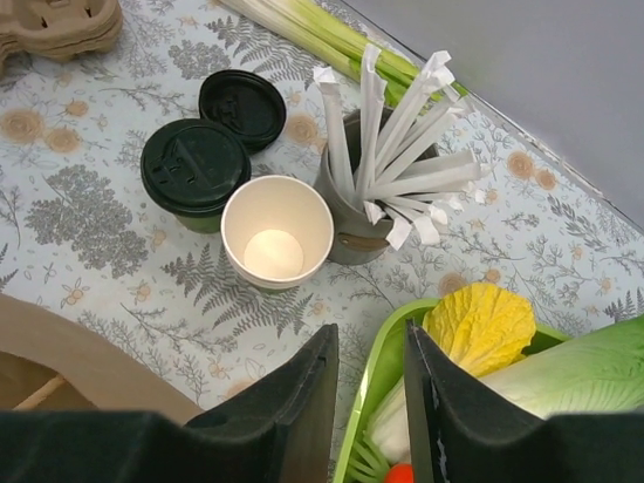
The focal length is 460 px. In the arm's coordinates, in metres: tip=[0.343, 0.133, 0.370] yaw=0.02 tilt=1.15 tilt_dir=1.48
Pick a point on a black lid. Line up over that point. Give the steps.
Black lid: pixel (240, 100)
Going straight down, the gripper lands at: (292, 377)
Gap right in the image ≈ -0.074 m
Gap up in the image ≈ 0.298 m
Image right, in the arm's axes = (cos(yaw), sin(yaw)) = (cos(0.02), sin(0.02)) = (1.000, 0.020)
Image up, in the arm's axes = (-sin(yaw), cos(yaw)) = (-0.020, 1.000)
Move = gap right × image right + gap up × image up = -0.074 × (1.000, 0.020) + 0.298 × (-0.020, 1.000) = (-0.080, 0.297) m
New position = tip + move = (0.343, 0.133) + (-0.080, 0.297) = (0.263, 0.430) m
Distance to move = √((-0.080)² + 0.297²) = 0.308 m
Lined up already (within 0.02 m)? 0.308 ≥ 0.02, so no
